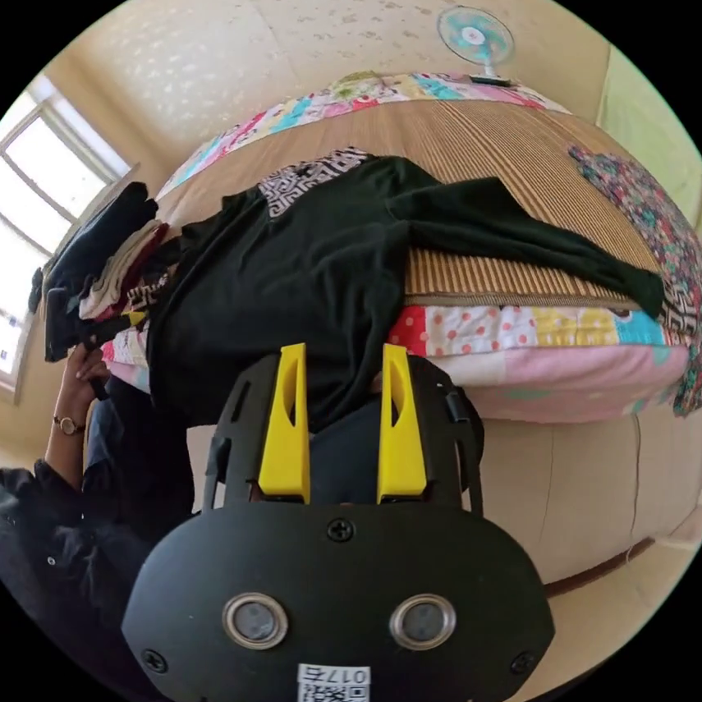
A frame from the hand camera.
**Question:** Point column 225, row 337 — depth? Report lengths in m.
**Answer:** 0.301 m

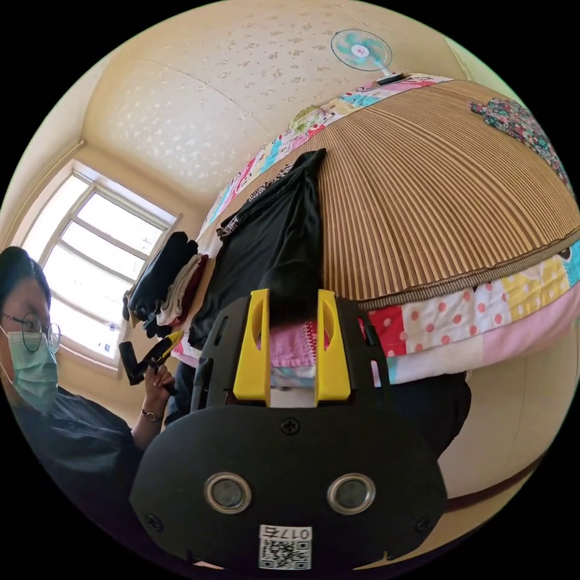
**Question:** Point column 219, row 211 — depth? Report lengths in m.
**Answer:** 1.201 m

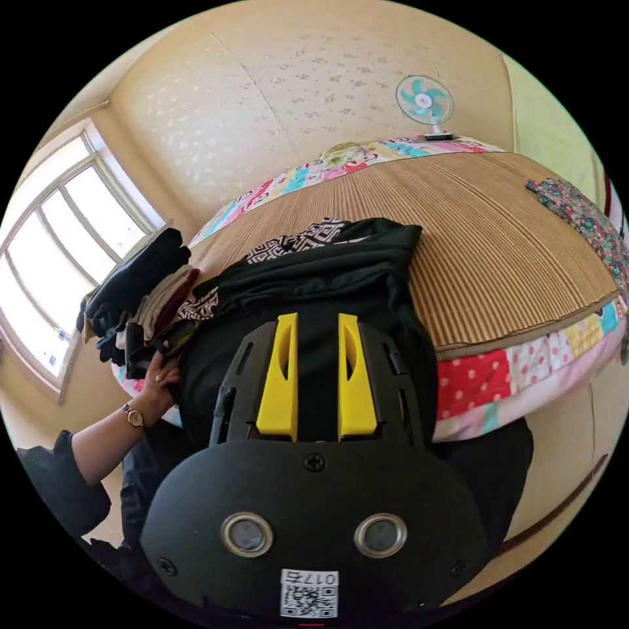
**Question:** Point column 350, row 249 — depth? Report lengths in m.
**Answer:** 0.267 m

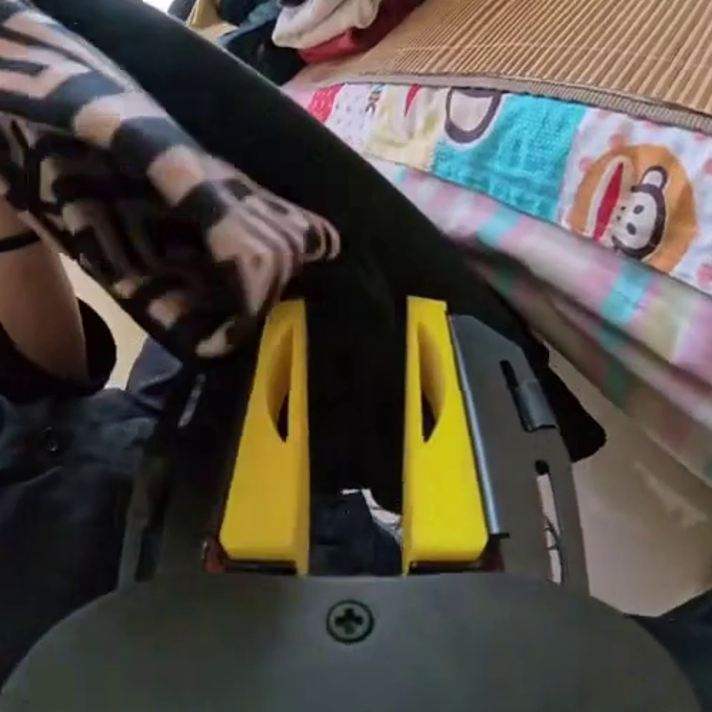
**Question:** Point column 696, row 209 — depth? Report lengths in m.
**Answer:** 0.157 m

